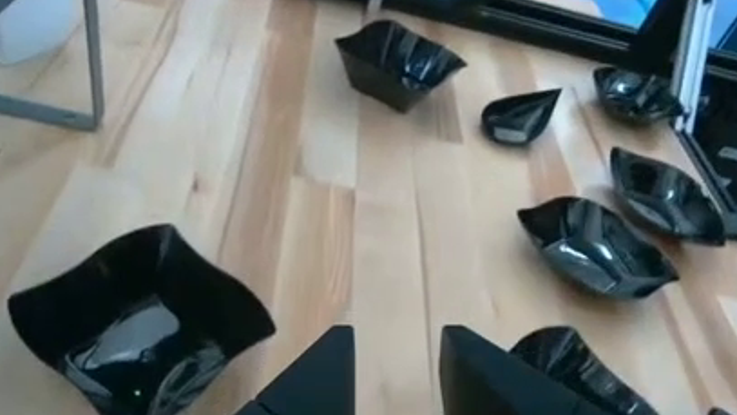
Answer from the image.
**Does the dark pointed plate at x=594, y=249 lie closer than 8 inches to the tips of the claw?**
no

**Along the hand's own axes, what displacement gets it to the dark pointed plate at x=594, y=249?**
right 5.8 inches, down 2.8 inches, forward 10.2 inches

